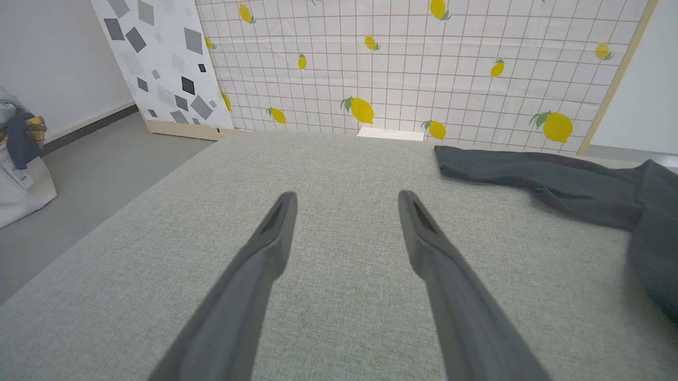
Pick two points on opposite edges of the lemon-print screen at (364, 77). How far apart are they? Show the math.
Physical size ≈ 126.8 cm
Edges: (216, 77), (614, 77)
Size in the image = 614 − 216 = 398 px
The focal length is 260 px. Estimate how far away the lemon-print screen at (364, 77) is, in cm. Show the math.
Depth = focal length × physical size / size in the image = 260 × 126.8 / 398 = 82.8 cm
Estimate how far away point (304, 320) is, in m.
0.180
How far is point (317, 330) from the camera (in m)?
0.173
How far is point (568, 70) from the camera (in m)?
0.665
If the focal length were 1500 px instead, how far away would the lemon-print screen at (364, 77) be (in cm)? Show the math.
Depth = focal length × physical size / size in the image = 1500 × 126.8 / 398 = 477.9 cm
